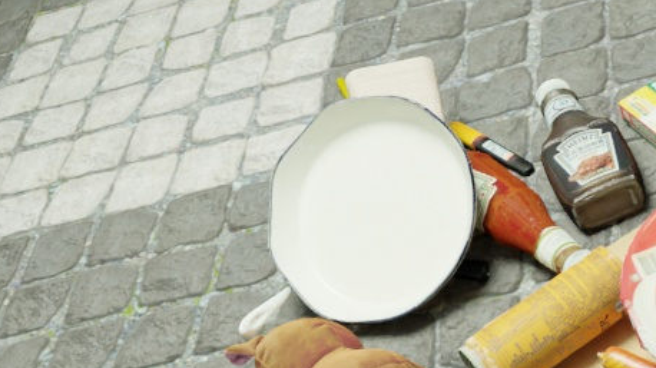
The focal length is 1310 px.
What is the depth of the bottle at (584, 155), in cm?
122.7
